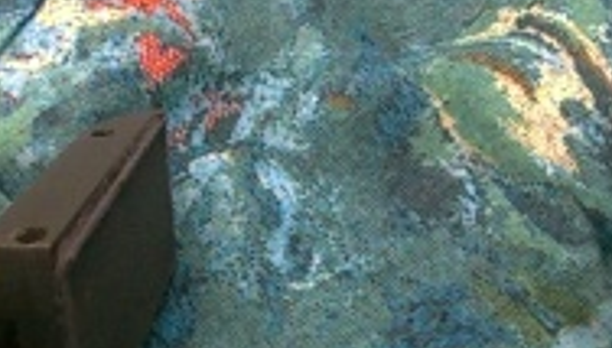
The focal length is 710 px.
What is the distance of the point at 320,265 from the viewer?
0.349ft

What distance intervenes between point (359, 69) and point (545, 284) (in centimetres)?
4.6

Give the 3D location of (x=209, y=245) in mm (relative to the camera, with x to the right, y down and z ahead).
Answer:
(-14, 11, 109)

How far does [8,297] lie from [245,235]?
4.7cm

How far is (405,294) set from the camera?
104mm

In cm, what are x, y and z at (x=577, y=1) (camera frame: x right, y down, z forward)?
(4.9, -3.1, 12.3)

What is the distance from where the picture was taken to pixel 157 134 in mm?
88

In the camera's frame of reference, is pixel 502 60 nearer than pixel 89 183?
No

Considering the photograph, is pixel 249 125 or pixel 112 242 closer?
pixel 112 242

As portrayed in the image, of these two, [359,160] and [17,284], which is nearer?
[17,284]

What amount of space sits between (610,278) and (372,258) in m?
0.035

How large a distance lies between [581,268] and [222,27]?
72 millimetres

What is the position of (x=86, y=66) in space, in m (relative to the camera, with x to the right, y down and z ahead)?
(-0.036, -0.018, 0.116)

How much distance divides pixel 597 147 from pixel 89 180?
79 millimetres

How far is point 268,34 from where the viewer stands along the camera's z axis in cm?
12.5

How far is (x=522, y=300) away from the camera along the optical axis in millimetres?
102

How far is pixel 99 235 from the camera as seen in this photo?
0.071 metres

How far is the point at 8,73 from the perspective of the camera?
11.8cm

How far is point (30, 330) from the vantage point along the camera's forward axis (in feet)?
0.217

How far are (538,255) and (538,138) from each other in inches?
0.74

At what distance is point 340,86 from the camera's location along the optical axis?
0.119 m
